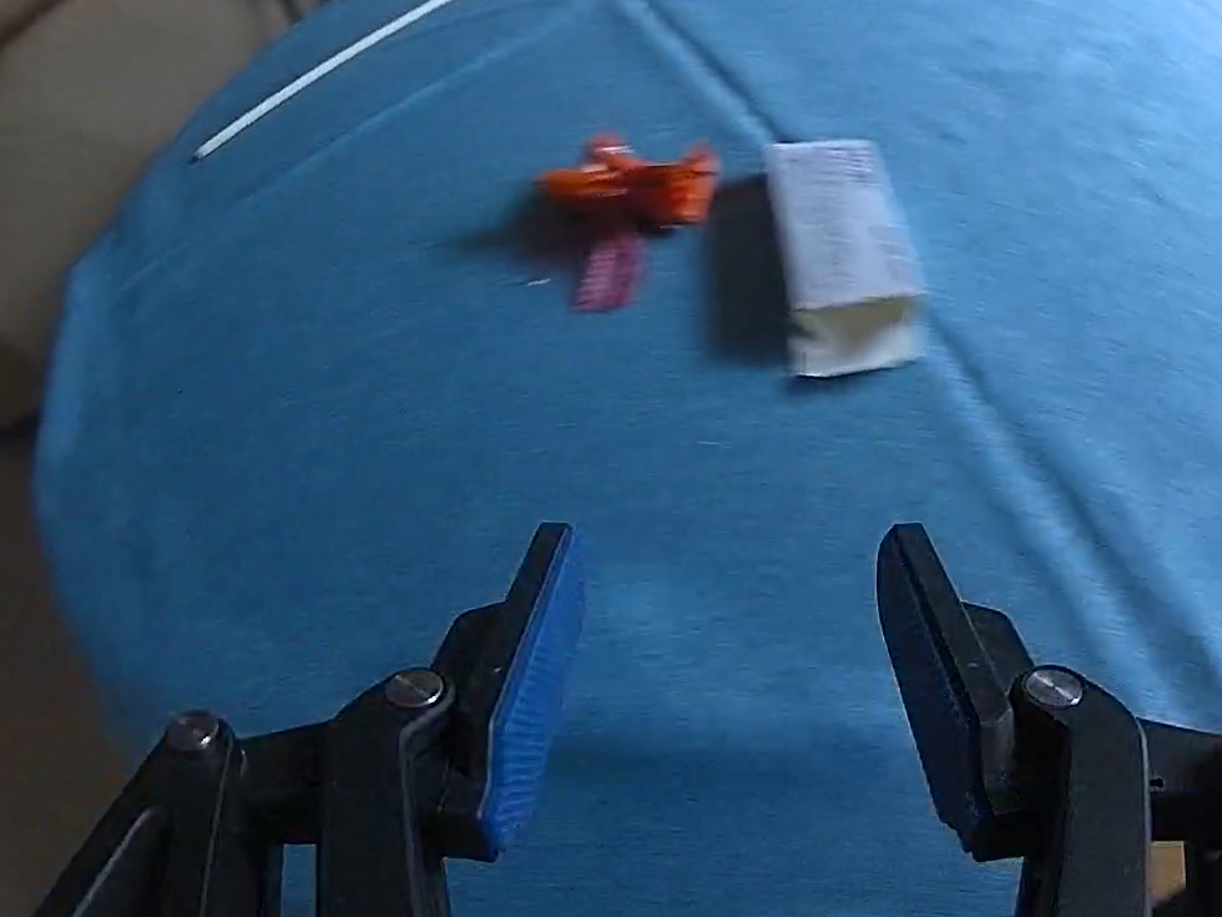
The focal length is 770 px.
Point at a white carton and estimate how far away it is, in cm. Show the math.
Pixel: (844, 256)
Opposite edges: (780, 263), (911, 247)
Size in the image = √((911 - 780)² + (263 - 247)²) = 132 px
Actual size ≈ 5.1 cm
Depth = focal length · actual size / size in the image = 770 · 5.1 / 132 = 29.7 cm
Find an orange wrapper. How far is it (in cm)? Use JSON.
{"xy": [629, 185], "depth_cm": 32.2}
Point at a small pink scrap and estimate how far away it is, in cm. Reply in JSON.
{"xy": [609, 276], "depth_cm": 31.7}
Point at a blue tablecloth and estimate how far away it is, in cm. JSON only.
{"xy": [1162, 238], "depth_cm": 30.2}
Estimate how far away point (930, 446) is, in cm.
25.3
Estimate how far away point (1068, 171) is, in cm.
33.4
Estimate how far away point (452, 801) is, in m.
0.063
